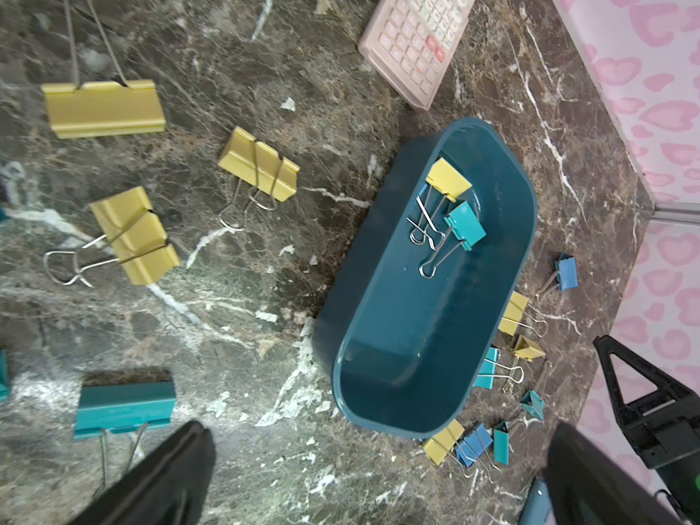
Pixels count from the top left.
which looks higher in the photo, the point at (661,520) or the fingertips the fingertips
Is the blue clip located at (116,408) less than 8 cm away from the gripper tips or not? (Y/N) N
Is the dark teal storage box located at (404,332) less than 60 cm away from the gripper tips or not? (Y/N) Y
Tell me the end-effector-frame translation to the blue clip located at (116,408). 15.6 cm left, then 8.9 cm down, then 8.2 cm forward
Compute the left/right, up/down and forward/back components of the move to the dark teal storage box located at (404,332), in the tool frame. 2.8 cm right, then 15.1 cm down, then 21.8 cm forward
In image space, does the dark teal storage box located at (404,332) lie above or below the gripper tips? above
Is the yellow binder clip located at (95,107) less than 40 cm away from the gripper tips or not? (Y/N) Y
